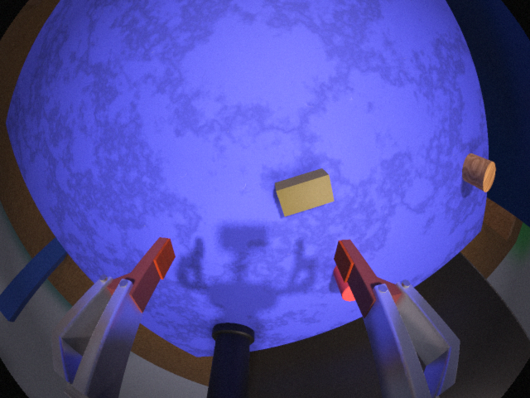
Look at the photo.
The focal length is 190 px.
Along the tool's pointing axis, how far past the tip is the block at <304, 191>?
7.7 cm ahead.
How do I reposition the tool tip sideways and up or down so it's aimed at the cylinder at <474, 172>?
Just 32.9 cm right and 4.8 cm up.
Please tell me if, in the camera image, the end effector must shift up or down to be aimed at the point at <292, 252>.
Nudge it down.
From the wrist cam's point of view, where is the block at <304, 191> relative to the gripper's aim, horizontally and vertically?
The offset is 4.6 cm right and 0.9 cm up.
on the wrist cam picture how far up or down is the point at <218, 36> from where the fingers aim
Just 16.7 cm up.
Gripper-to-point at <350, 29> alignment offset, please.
Just 9.8 cm right and 18.6 cm up.
